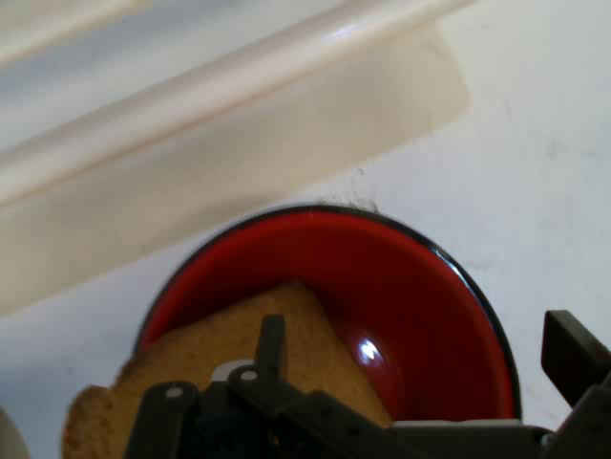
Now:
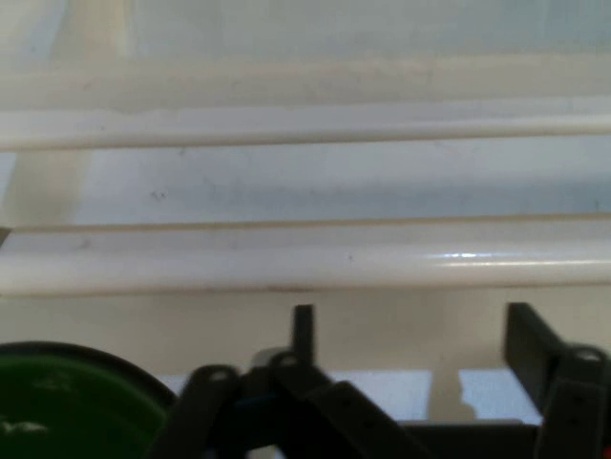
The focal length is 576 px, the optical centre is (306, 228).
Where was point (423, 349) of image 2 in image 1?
[130, 245]
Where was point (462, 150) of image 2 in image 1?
[128, 78]
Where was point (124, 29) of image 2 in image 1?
out of view
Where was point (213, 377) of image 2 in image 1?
on the gripper
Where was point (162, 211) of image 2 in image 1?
out of view
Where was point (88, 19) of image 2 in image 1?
out of view
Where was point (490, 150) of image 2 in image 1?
[149, 70]
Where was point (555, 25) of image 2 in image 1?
out of view
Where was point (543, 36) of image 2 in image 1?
out of view
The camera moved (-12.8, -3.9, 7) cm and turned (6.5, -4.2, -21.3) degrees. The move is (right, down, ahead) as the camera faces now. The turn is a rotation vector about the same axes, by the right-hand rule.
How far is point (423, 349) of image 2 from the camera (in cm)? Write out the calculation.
Match in image 1: (130, 245)
Lens distortion: small
With the camera's turn undone = (130, 245) rotated by (-6.5, 4.2, 21.3) degrees = (168, 252)
Parallax in x = 168 - 423 = -255 px
Pixels from centre = 168 - 306 = -138 px
Depth = (focal length · move right - pixels from centre · move ahead) / parallax = (576 · (-12.8) - (-138) · 7) / (-255) = (-7372.8 - (-966)) / (-255) = -6406.8 / (-255) = 25.1 cm
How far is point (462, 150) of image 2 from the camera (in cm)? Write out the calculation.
Match in image 1: (128, 78)
Lens distortion: small
With the camera's turn undone = (128, 78) rotated by (-6.5, 4.2, 21.3) degrees = (228, 102)
Parallax in x = 228 - 462 = -234 px
Pixels from centre = 228 - 306 = -78 px
Depth = (focal length · move right - pixels from centre · move ahead) / parallax = (576 · (-12.8) - (-78) · 7) / (-234) = (-7372.8 - (-546)) / (-234) = -6826.8 / (-234) = 29.2 cm
